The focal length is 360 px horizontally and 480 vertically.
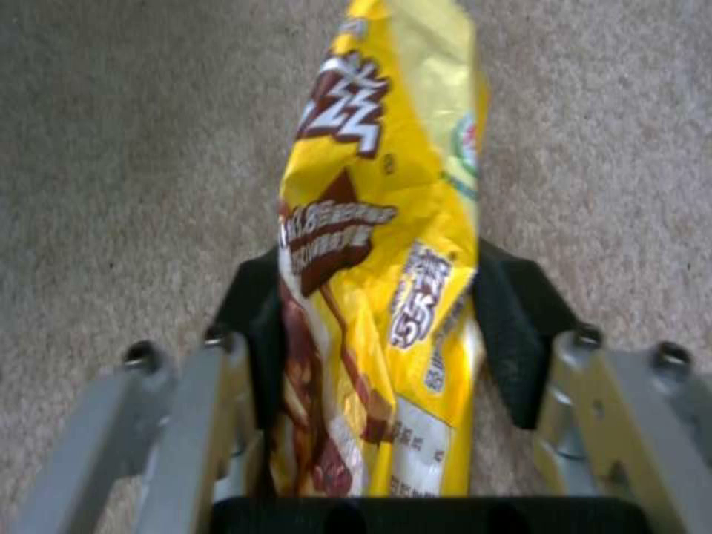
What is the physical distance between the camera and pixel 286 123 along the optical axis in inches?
6.12

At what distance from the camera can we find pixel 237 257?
142mm

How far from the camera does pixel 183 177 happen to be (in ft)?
0.485

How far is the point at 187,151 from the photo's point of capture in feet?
0.492

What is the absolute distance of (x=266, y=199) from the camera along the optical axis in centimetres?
14.8

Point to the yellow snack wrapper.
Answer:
(386, 245)
